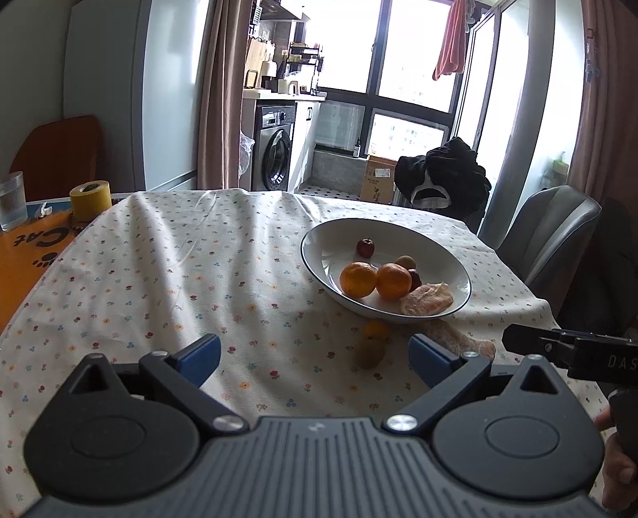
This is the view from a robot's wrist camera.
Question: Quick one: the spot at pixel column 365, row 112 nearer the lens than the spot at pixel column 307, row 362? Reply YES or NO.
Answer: NO

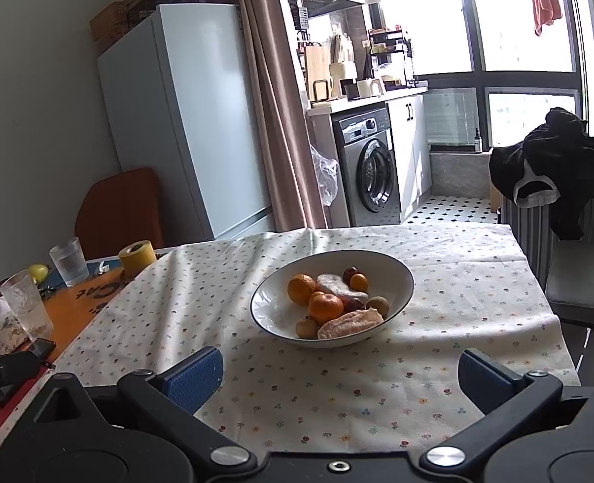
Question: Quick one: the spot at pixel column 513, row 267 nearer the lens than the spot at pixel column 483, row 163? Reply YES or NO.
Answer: YES

